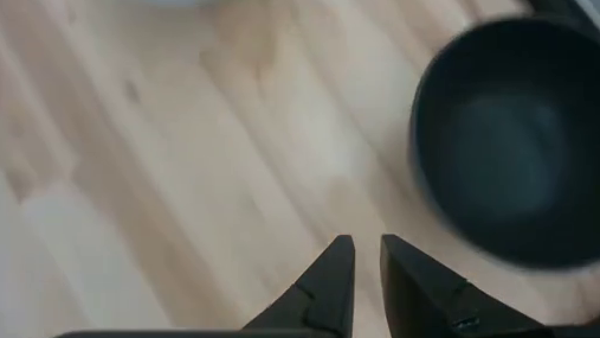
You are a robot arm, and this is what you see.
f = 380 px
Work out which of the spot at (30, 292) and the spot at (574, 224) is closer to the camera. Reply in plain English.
The spot at (574, 224), I think.

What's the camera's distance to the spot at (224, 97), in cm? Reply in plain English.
The depth is 29.1 centimeters.

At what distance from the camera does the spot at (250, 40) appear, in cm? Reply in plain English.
The depth is 30.0 centimeters.

